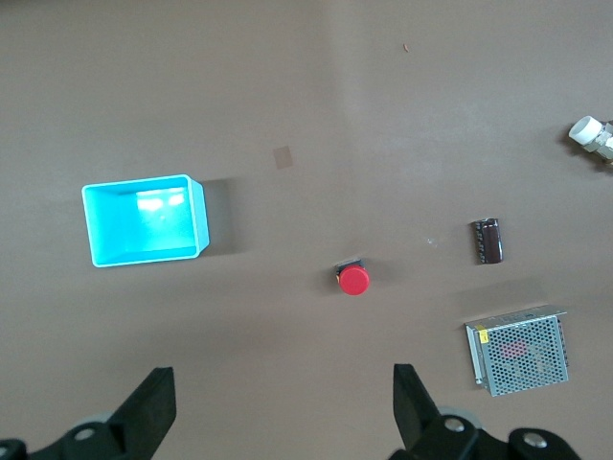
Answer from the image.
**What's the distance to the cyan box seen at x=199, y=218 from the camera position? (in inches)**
The cyan box seen at x=199, y=218 sits about 20.0in away.

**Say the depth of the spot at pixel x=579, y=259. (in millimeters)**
Its depth is about 538mm.

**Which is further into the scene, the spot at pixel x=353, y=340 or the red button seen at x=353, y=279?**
The more distant is the spot at pixel x=353, y=340.

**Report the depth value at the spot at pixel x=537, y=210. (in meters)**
That's 0.533m.

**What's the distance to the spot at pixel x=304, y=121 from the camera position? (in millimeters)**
Depth: 531mm.

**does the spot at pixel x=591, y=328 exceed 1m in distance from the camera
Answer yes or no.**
No

